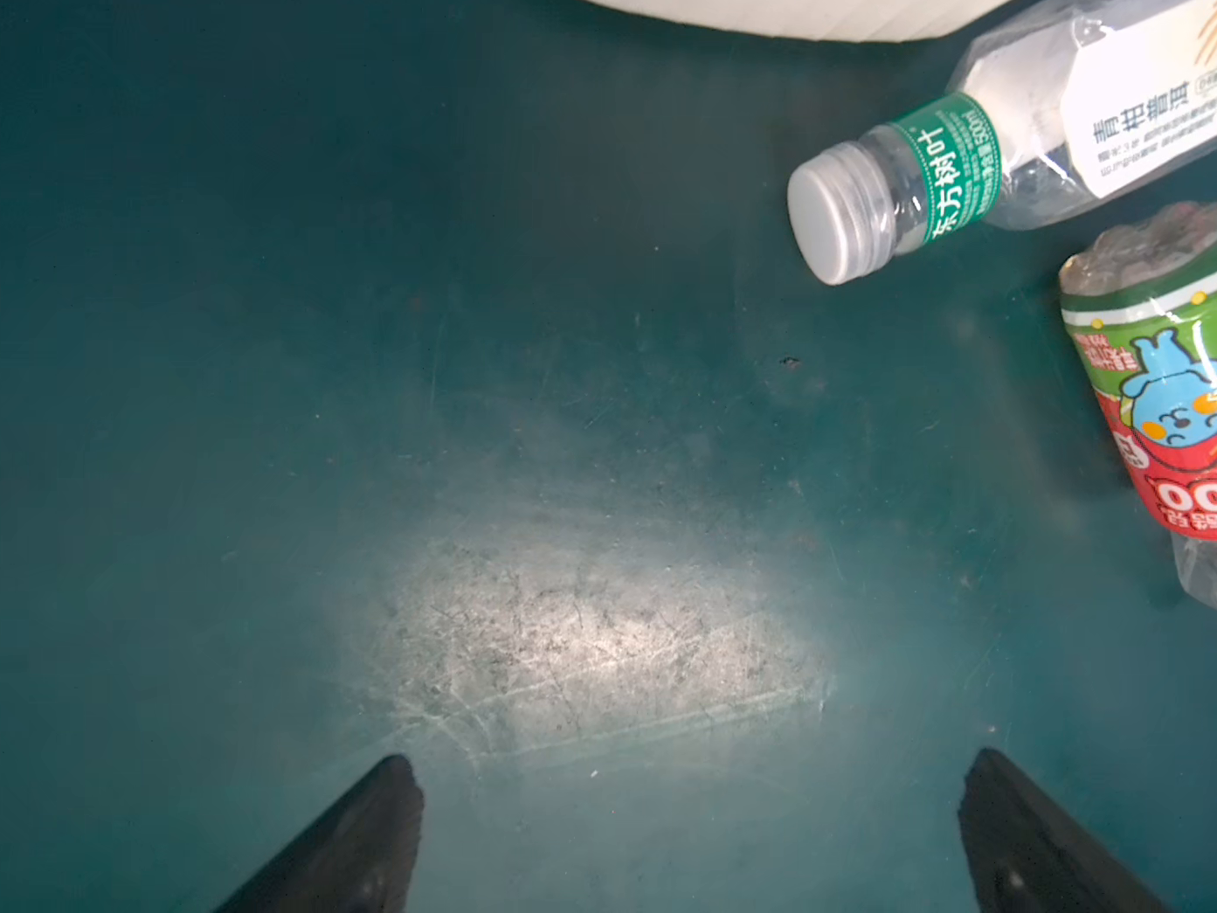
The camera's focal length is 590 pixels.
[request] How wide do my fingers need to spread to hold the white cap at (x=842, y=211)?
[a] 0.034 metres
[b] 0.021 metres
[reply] [a]
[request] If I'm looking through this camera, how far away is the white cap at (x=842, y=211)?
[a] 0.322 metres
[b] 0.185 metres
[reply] [b]
